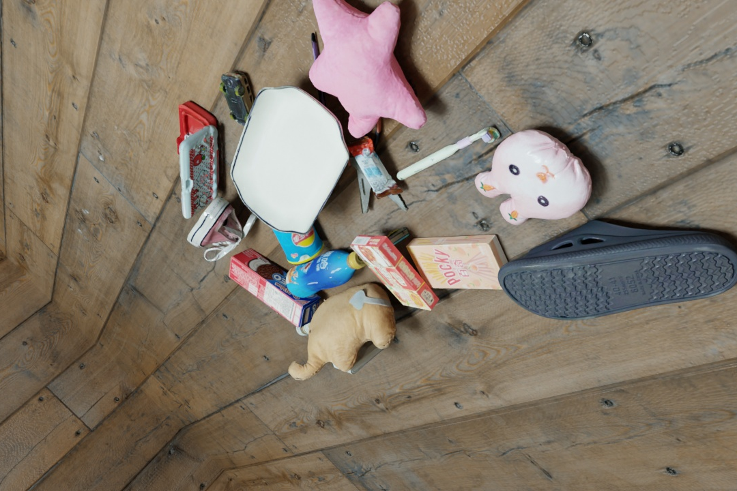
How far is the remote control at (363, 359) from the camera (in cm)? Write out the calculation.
Edge pixels: (348, 373), (377, 347)
True size across the view ≈ 7.3 cm
Size in the image = √((377 - 348)² + (373 - 347)²) = 39 px
Focal length ≈ 630 px
Depth = focal length · true size / size in the image = 630 · 7.3 / 39 = 117.9 cm
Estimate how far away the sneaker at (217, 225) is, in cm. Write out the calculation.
Edge pixels: (234, 209), (203, 256)
True size across the view ≈ 10.9 cm
Size in the image = √((234 - 203)² + (256 - 209)²) = 56 px
Depth = focal length · true size / size in the image = 630 · 10.9 / 56 = 122.6 cm
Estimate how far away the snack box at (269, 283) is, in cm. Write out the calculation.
Edge pixels: (231, 257), (312, 317)
True size across the view ≈ 20.3 cm
Size in the image = √((312 - 231)² + (317 - 257)²) = 101 px
Depth = focal length · true size / size in the image = 630 · 20.3 / 101 = 126.6 cm
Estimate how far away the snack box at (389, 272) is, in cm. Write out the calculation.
Edge pixels: (362, 235), (429, 310)
True size across the view ≈ 15.9 cm
Size in the image = √((429 - 362)² + (310 - 235)²) = 101 px
Depth = focal length · true size / size in the image = 630 · 15.9 / 101 = 99.2 cm
